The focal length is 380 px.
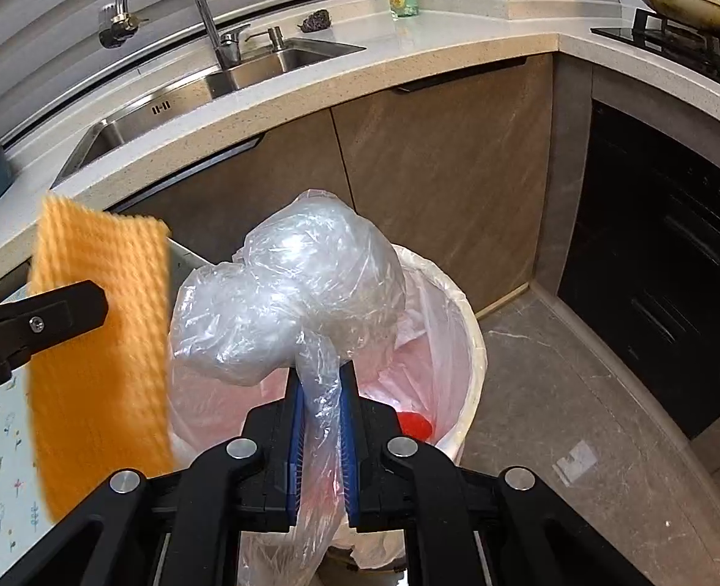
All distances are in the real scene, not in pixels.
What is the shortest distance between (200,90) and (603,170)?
941mm

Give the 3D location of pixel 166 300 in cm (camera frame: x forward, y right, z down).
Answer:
(14.8, -8.3, 0.4)

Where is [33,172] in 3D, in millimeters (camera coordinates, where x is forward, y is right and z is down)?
(594, -740, -273)

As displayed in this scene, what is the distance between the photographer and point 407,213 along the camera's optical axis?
68.3 centimetres

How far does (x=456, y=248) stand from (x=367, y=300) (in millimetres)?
739

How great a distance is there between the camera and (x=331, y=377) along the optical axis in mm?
102

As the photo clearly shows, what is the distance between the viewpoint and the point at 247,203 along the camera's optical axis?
0.526 metres

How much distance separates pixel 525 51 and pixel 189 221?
651mm

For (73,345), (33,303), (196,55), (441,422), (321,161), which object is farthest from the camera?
(196,55)

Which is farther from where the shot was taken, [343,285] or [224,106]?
[224,106]

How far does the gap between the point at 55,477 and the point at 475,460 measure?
0.901 meters

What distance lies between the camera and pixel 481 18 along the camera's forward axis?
2.219ft

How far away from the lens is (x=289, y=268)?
0.109 meters

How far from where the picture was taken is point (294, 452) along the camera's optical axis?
78 mm

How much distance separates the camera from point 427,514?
0.058 metres

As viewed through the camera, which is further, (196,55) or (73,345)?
(196,55)

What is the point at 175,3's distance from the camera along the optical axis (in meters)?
0.688
